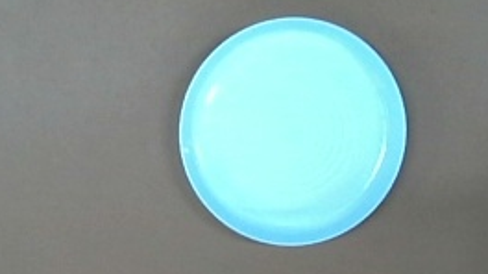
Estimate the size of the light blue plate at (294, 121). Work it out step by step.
Physical size ≈ 18.6 cm
Edge pixels: (292, 17), (292, 245)
Apparent size = 245 - 17 = 228 px
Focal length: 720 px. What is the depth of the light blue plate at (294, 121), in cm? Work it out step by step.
Distance from the camera = focal length × physical size / apparent size = 720 × 18.6 / 228 = 58.7 cm
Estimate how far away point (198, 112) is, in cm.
59.5
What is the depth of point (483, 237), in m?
0.617
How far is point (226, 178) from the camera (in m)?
0.609
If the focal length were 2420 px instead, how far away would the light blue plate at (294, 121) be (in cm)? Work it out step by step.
Distance from the camera = focal length × physical size / apparent size = 2420 × 18.6 / 228 = 197.4 cm
